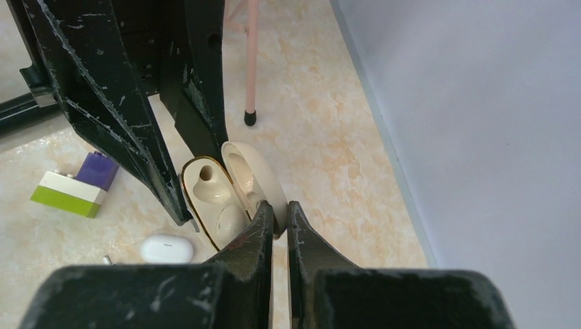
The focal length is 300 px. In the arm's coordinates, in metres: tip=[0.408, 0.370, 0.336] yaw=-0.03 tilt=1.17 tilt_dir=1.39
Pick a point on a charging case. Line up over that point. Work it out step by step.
Charging case: pixel (225, 192)
Spot straight below the gripper: (213, 234)
Error right in the picture: about -0.028 m, ignoring height (the point only appears right of the landing spot because of the viewpoint)
Error up in the picture: about 0.007 m
Picture right, in the arm's axes = (cos(yaw), sin(yaw)) = (cos(-0.03), sin(-0.03)) = (1.000, -0.030)
Picture up, in the arm's axes = (-sin(yaw), cos(yaw)) = (0.030, 1.000)
Move = error right * picture right + error up * picture up = -0.028 * (1.000, -0.030) + 0.007 * (0.030, 1.000) = (-0.028, 0.008) m
Goal = tip + move = (0.408, 0.370) + (-0.028, 0.008) = (0.380, 0.378) m
Distance to move = sqrt((-0.028)^2 + 0.008^2) = 0.029 m
Lined up already (within 0.02 m)? 0.029 >= 0.02, so no
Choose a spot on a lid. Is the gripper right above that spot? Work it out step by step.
Lid: pixel (257, 184)
Spot straight below the gripper: (213, 234)
Error right in the picture: about -0.016 m, ignoring height (the point only appears right of the landing spot because of the viewpoint)
Error up in the picture: about 0.009 m
Picture right, in the arm's axes = (cos(yaw), sin(yaw)) = (cos(-0.03), sin(-0.03)) = (1.000, -0.030)
Picture up, in the arm's axes = (-sin(yaw), cos(yaw)) = (0.030, 1.000)
Move = error right * picture right + error up * picture up = -0.016 * (1.000, -0.030) + 0.009 * (0.030, 1.000) = (-0.016, 0.009) m
Goal = tip + move = (0.408, 0.370) + (-0.016, 0.009) = (0.392, 0.379) m
Distance to move = sqrt((-0.016)^2 + 0.009^2) = 0.018 m
Lined up (within 0.02 m)? 0.018 < 0.02, so yes
